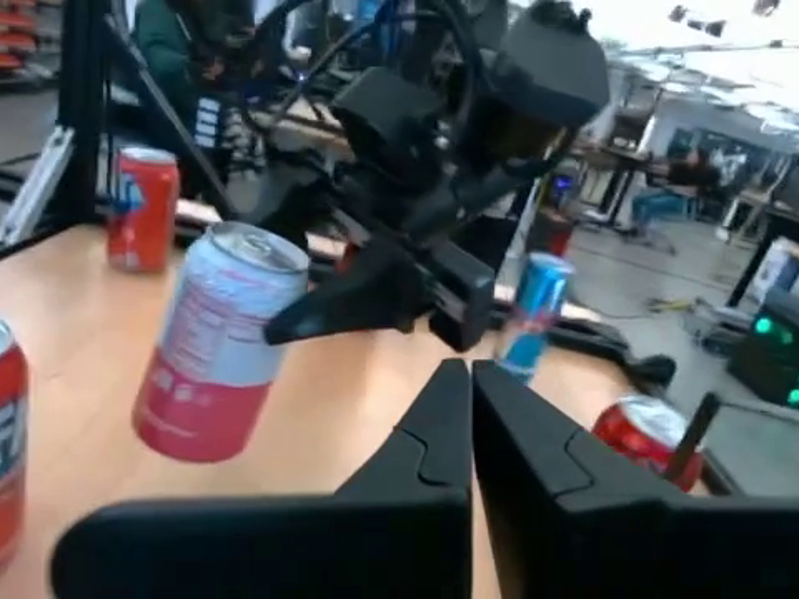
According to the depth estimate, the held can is 25.7 cm from the camera.
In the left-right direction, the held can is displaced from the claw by 10.5 cm to the left.
